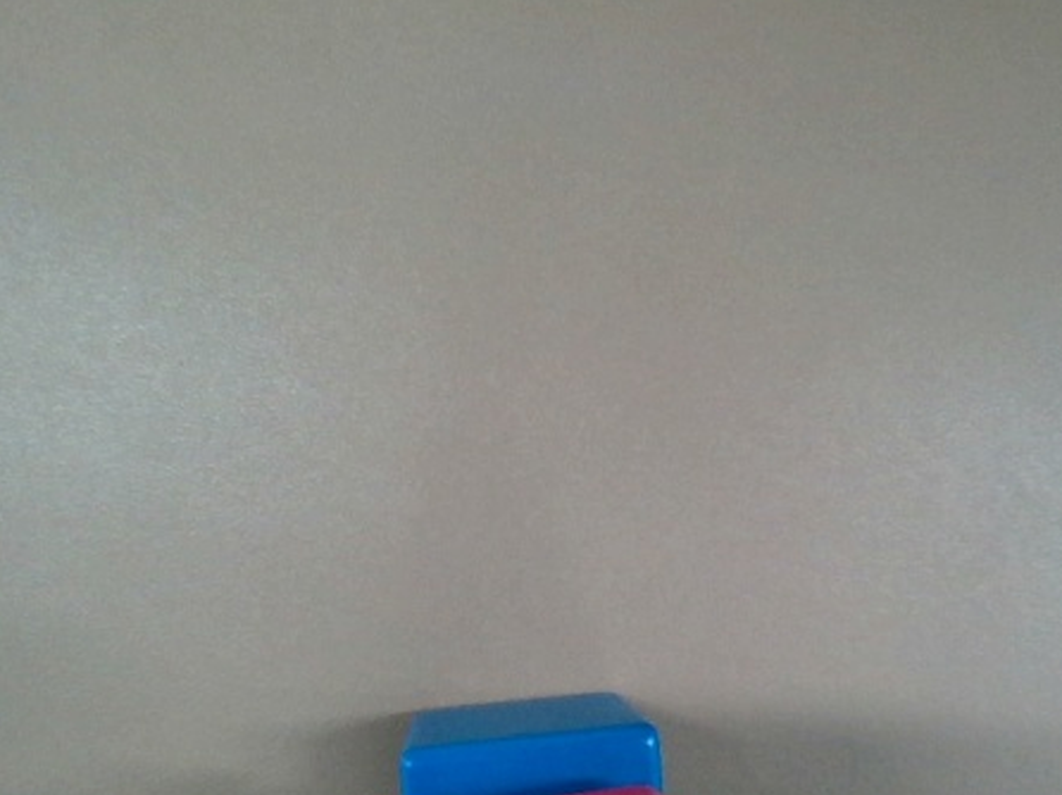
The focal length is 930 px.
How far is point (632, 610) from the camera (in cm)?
22.4
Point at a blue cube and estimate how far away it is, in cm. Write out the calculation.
Location: (558, 746)
Endpoints: (400, 766), (658, 736)
Apparent size = sqrt((658 - 400)^2 + (766 - 736)^2) = 260 px
True size: about 4.9 cm
Distance from the camera = focal length * true size / apparent size = 930 * 4.9 / 260 = 17.5 cm
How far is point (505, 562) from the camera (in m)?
0.22
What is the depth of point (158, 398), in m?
0.21
